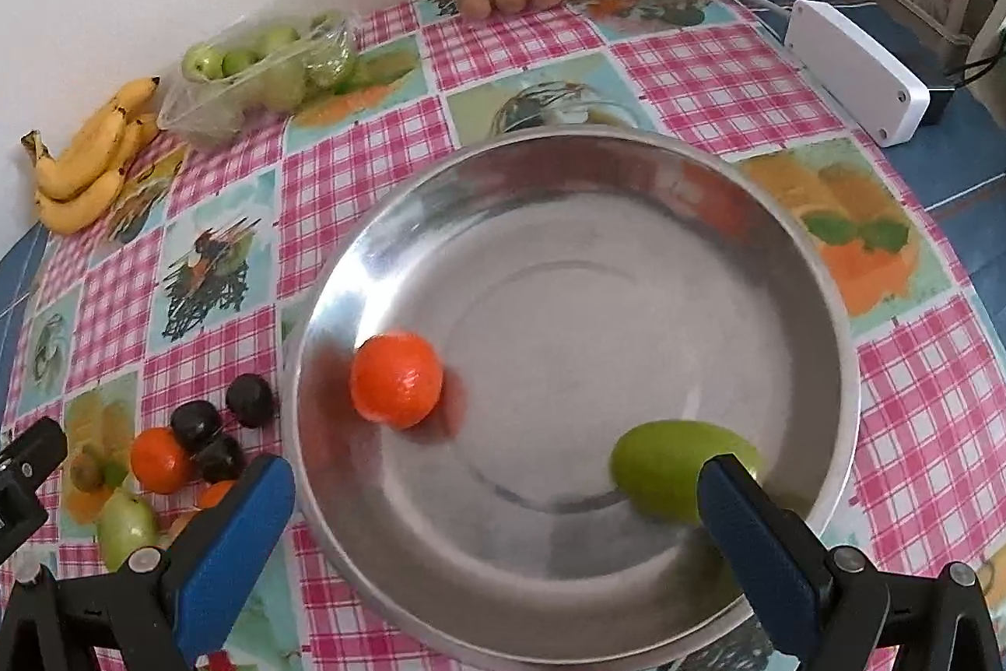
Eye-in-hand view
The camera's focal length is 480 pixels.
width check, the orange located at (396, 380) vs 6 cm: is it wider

no

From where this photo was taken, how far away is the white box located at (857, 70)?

20 cm

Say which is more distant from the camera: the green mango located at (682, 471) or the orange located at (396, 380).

the orange

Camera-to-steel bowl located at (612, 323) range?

20 cm

